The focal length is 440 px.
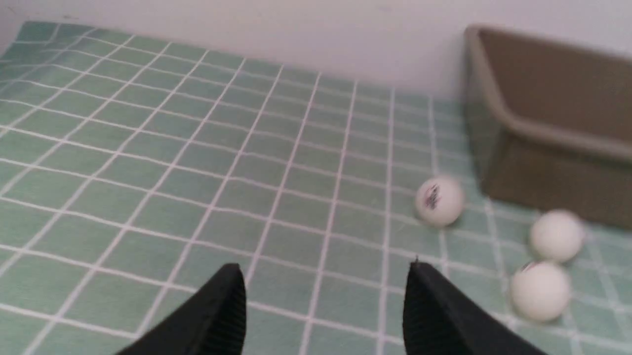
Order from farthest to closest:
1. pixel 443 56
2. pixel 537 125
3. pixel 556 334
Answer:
pixel 443 56, pixel 537 125, pixel 556 334

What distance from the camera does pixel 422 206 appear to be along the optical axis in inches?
14.64

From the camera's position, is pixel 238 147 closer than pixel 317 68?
Yes

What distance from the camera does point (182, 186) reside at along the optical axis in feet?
1.192

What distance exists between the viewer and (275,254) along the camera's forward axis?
326mm

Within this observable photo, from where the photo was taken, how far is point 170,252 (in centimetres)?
30.9

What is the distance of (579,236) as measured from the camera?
1.189 feet

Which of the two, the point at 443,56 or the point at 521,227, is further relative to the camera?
the point at 443,56

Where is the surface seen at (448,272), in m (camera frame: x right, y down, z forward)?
(0.101, 0.070, 0.347)

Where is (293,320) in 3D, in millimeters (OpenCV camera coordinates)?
(-16, 88, 287)

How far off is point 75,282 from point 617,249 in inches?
17.52

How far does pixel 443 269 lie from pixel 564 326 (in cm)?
9.5

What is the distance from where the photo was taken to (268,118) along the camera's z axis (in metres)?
0.466

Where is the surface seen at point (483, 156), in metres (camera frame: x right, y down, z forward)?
(0.158, -0.026, 0.427)

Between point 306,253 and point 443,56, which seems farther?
point 443,56

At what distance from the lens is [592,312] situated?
0.348 metres

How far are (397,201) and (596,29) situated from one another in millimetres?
334

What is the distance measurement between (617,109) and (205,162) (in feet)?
1.612

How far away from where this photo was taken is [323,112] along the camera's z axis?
496 millimetres

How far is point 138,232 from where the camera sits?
31.7 cm

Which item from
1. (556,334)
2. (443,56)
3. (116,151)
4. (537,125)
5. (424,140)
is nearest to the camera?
(556,334)

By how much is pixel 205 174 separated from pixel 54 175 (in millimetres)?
113

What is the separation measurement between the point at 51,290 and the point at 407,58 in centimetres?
45.4
